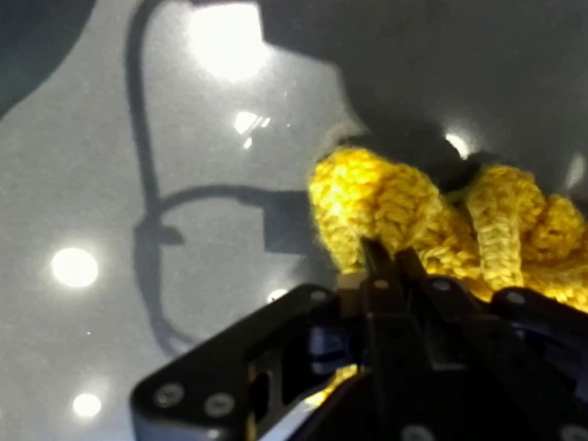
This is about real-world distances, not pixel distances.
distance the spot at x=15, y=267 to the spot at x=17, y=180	4.2cm
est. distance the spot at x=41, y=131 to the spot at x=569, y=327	19.0cm
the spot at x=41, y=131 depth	17.9cm
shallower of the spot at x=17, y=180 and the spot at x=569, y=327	the spot at x=569, y=327
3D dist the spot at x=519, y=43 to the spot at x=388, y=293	10.8cm
